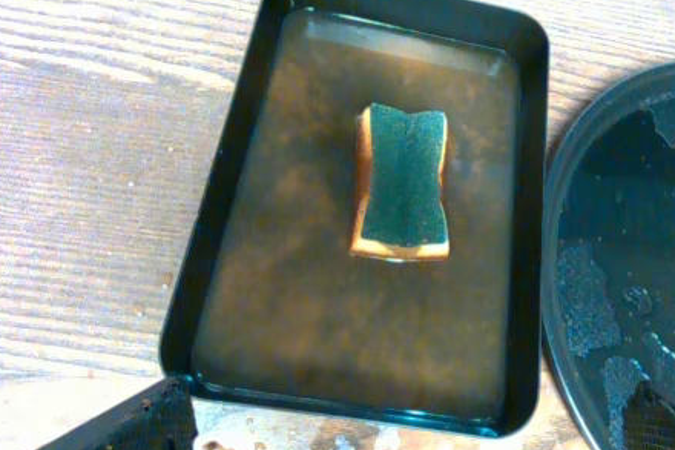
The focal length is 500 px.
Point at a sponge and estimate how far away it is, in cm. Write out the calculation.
Position in the image: (401, 138)
Opposite edges: (399, 260), (407, 115)
Apparent span = √((407 - 399)² + (260 - 115)²) = 145 px
Physical span ≈ 8.9 cm
Distance from the camera = focal length · physical span / apparent span = 500 · 8.9 / 145 = 30.7 cm
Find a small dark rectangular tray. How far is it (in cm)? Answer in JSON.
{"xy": [384, 364], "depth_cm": 27.9}
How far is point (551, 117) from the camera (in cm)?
35.9
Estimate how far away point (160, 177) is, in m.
0.296
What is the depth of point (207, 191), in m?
0.256
